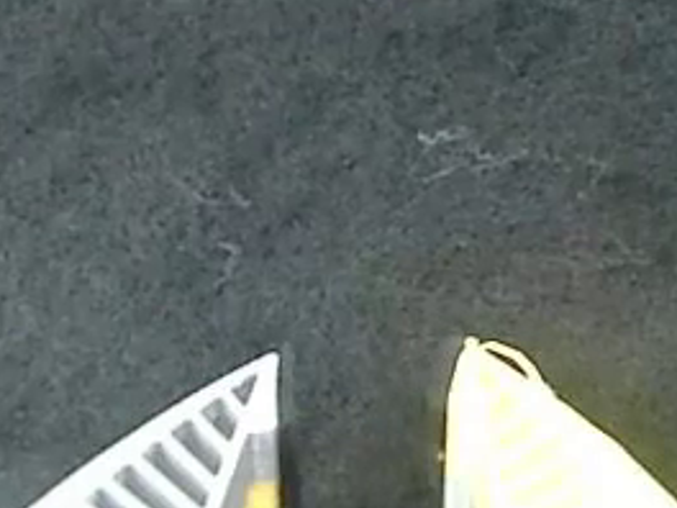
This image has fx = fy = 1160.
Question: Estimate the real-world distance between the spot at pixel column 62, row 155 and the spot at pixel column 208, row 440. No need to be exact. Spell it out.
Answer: six centimetres

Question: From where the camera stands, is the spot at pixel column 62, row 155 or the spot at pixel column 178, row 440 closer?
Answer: the spot at pixel column 178, row 440

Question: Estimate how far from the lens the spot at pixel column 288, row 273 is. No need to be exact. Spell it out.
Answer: fifteen centimetres

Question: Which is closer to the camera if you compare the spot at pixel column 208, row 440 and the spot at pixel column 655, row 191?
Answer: the spot at pixel column 208, row 440

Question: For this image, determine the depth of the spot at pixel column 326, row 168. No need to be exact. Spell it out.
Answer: fifteen centimetres

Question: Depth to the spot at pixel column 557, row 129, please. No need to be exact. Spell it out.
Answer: fifteen centimetres

